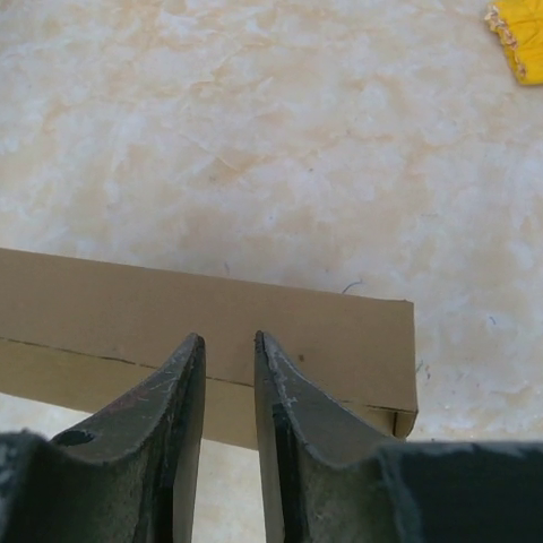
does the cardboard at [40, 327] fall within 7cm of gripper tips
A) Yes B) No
B
